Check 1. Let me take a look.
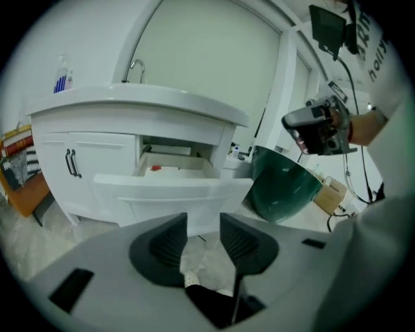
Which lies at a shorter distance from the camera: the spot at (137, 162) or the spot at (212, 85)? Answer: the spot at (137, 162)
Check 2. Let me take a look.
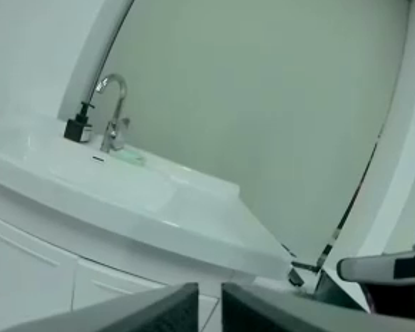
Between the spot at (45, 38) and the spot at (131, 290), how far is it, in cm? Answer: 97.2 centimetres
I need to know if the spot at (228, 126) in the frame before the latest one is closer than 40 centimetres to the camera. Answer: yep
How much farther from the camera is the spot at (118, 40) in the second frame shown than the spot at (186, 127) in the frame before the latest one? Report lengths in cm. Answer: 59.5 centimetres
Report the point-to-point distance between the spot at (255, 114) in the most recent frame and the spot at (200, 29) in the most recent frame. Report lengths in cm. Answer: 48.5 centimetres
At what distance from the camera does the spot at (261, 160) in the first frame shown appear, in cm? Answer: 71.0 centimetres
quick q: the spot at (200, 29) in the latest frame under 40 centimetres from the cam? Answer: nope
